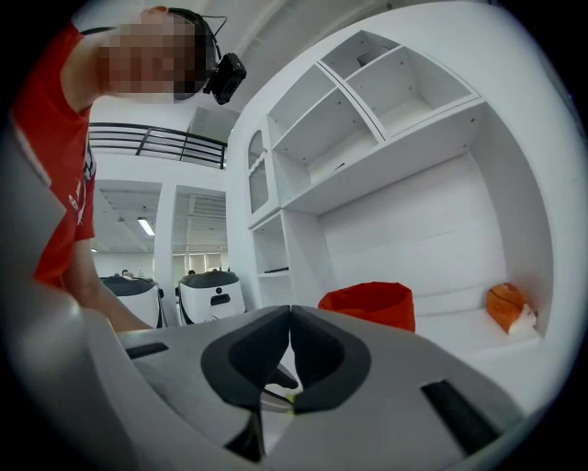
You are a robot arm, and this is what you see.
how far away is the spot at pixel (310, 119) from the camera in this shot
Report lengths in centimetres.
That's 44.1 cm.
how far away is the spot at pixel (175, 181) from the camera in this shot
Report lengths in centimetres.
That's 151.7 cm.
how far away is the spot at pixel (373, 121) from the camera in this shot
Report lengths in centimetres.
That's 25.4 cm.
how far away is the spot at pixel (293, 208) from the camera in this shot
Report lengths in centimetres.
That's 52.4 cm.
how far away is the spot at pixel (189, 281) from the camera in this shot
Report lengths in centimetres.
That's 91.2 cm.
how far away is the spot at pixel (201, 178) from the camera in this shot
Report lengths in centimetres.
That's 180.1 cm.
